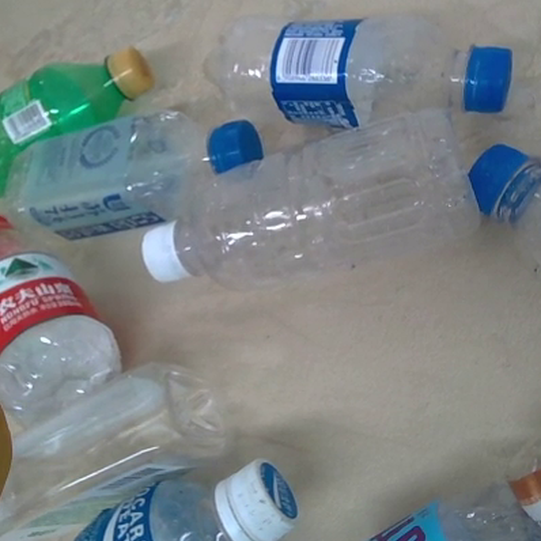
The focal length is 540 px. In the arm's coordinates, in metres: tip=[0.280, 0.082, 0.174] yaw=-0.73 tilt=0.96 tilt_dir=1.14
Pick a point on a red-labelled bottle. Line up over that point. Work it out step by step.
Red-labelled bottle: at (34, 320)
Spot straight below the gripper: (428, 459)
Error right in the image ≈ -0.171 m
Error up in the image ≈ 0.063 m
Image right, in the arm's axes = (cos(yaw), sin(yaw)) = (cos(-0.73), sin(-0.73)) = (0.745, -0.667)
Image up, in the arm's axes = (-sin(yaw), cos(yaw)) = (0.667, 0.745)
Move = error right × image right + error up × image up = -0.171 × (0.745, -0.667) + 0.063 × (0.667, 0.745) = (-0.085, 0.161) m
Target = tip + move = (0.280, 0.082) + (-0.085, 0.161) = (0.195, 0.243) m
Distance to move = √((-0.085)² + 0.161²) = 0.182 m
Already lined up (within 0.02 m)? 0.182 ≥ 0.02, so no
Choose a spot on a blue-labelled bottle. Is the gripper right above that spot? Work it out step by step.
Blue-labelled bottle: at (359, 61)
Spot straight below the gripper: (428, 459)
Error right in the image ≈ -0.003 m
Error up in the image ≈ 0.174 m
Image right, in the arm's axes = (cos(yaw), sin(yaw)) = (cos(-0.73), sin(-0.73)) = (0.745, -0.667)
Image up, in the arm's axes = (-sin(yaw), cos(yaw)) = (0.667, 0.745)
Move = error right × image right + error up × image up = -0.003 × (0.745, -0.667) + 0.174 × (0.667, 0.745) = (0.114, 0.132) m
Target = tip + move = (0.280, 0.082) + (0.114, 0.132) = (0.394, 0.214) m
Distance to move = √(0.114² + 0.132²) = 0.174 m
Lined up (within 0.02 m)? 0.174 ≥ 0.02, so no
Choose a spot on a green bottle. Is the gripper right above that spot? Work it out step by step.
Green bottle: at (34, 120)
Spot straight below the gripper: (428, 459)
Error right in the image ≈ -0.217 m
Error up in the image ≈ 0.203 m
Image right, in the arm's axes = (cos(yaw), sin(yaw)) = (cos(-0.73), sin(-0.73)) = (0.745, -0.667)
Image up, in the arm's axes = (-sin(yaw), cos(yaw)) = (0.667, 0.745)
Move = error right × image right + error up × image up = -0.217 × (0.745, -0.667) + 0.203 × (0.667, 0.745) = (-0.026, 0.296) m
Target = tip + move = (0.280, 0.082) + (-0.026, 0.296) = (0.254, 0.378) m
Distance to move = √((-0.026)² + 0.296²) = 0.297 m
Lined up (within 0.02 m)? 0.297 ≥ 0.02, so no
